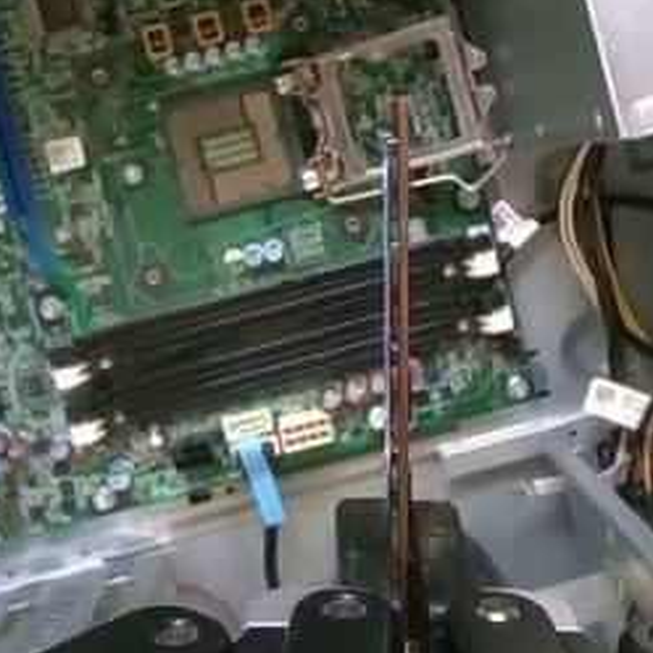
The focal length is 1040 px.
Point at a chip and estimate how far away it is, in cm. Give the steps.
Position in the image: (227, 140)
Edge pixels: (217, 96), (244, 206)
Span in pixels = sqrt((244 - 217)^2 + (206 - 96)^2) = 113 px
Real span: about 4.1 cm
Depth = focal length * real span / span in pixels = 1040 * 4.1 / 113 = 37.7 cm
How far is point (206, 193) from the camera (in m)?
0.377
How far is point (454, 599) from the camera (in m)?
0.121
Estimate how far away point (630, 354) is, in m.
0.387
